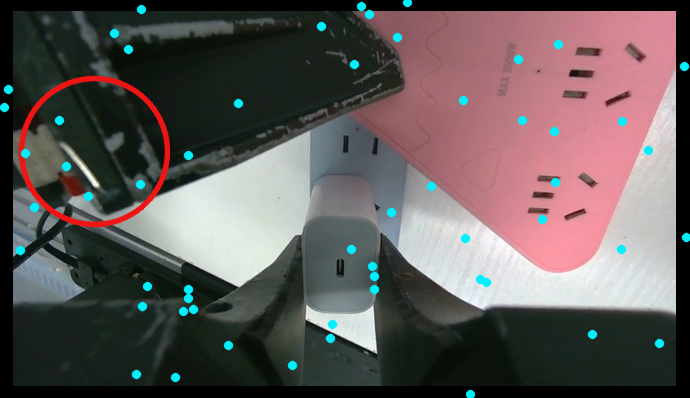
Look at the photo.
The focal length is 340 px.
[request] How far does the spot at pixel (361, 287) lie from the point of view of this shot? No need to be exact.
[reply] 13 cm
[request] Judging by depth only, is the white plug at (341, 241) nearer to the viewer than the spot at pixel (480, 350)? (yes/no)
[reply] No
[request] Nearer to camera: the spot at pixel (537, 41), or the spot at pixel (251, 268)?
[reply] The spot at pixel (537, 41)
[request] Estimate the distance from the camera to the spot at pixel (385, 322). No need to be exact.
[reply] 12 cm
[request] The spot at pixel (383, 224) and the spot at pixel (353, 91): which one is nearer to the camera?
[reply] The spot at pixel (353, 91)
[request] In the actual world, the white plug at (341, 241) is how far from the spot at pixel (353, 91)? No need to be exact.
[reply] 5 cm
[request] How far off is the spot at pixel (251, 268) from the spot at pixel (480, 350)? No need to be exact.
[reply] 22 cm
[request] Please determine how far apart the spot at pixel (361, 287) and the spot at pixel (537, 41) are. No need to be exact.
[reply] 10 cm
